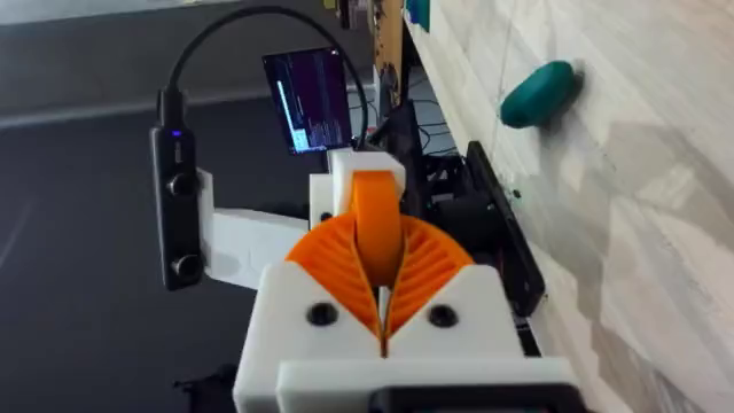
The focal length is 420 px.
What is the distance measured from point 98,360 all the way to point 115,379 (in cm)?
13.8

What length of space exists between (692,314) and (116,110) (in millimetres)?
3999

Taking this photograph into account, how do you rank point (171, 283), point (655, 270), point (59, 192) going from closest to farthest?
point (655, 270)
point (171, 283)
point (59, 192)

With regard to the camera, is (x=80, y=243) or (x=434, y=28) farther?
(x=80, y=243)

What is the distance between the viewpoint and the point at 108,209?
8.734 ft

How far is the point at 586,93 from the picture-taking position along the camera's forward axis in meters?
0.281

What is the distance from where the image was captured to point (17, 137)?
3077mm

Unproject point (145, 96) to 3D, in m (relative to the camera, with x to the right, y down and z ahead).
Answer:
(-1.840, -0.841, 3.395)

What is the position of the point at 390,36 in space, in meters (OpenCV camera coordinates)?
(0.067, -0.598, 1.525)

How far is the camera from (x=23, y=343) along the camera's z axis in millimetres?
2030

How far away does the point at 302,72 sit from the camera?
1.983 m

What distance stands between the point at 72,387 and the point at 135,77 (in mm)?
2346

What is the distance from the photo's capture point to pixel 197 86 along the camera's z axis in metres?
3.055

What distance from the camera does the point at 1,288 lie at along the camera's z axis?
2221 mm

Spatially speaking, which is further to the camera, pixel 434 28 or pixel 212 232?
pixel 434 28

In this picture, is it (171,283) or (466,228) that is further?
(466,228)

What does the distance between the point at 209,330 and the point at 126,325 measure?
16.39 inches

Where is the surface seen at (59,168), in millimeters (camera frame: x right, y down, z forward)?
(-2161, -224, 2888)

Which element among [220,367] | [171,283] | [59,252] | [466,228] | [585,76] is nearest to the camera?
[585,76]

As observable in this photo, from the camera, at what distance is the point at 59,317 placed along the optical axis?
6.992 ft

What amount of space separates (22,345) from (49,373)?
0.227m

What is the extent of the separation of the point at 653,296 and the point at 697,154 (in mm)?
89

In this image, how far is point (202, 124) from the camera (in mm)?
3016
